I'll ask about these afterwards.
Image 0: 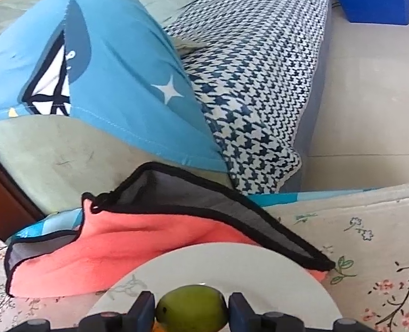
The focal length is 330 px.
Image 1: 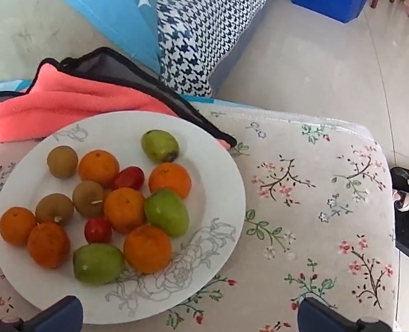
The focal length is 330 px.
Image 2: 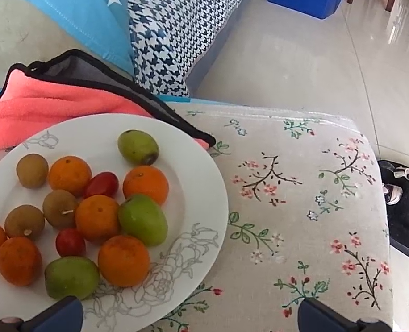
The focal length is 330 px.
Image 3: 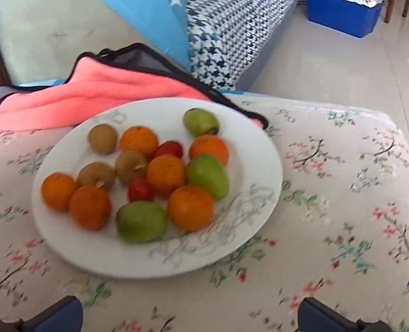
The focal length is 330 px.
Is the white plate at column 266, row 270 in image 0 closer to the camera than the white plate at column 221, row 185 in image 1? yes
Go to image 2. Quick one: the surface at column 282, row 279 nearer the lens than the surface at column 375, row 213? yes
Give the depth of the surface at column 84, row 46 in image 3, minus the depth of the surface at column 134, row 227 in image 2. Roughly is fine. 218 mm
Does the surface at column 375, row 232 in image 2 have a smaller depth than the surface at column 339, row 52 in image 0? yes
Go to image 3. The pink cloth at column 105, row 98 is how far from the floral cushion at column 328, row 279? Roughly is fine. 283 mm
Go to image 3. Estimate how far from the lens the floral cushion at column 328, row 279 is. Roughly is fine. 204 mm
